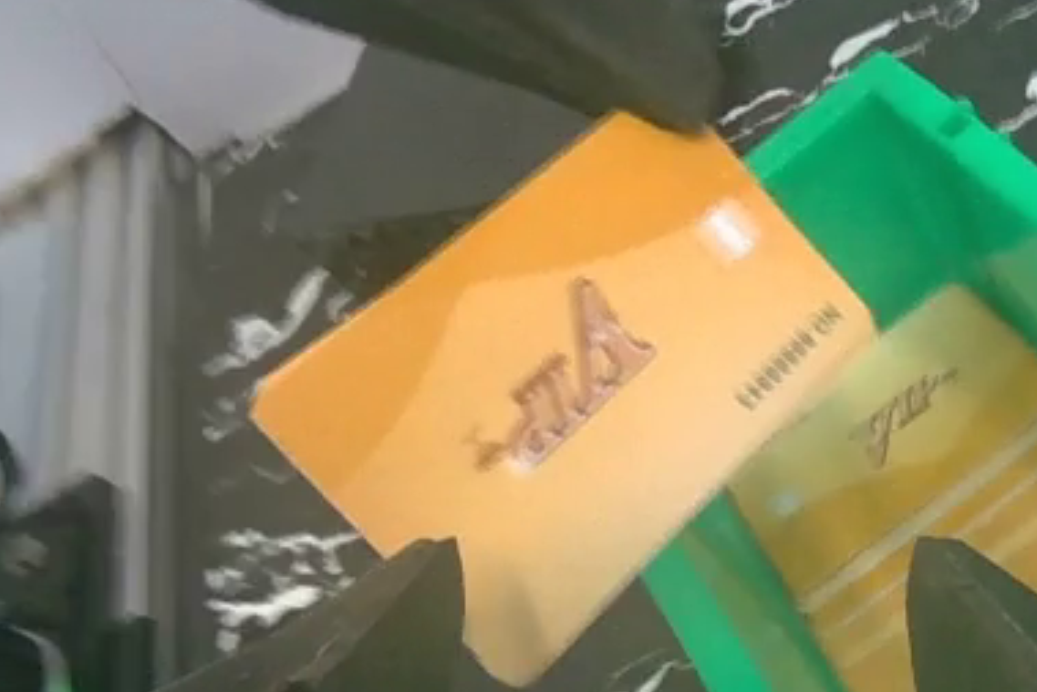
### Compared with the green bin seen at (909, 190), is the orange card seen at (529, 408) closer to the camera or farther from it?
Closer

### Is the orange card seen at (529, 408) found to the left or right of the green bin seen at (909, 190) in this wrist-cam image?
Left

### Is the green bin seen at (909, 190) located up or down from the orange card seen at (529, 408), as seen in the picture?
Up

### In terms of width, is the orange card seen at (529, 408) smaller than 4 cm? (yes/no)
No

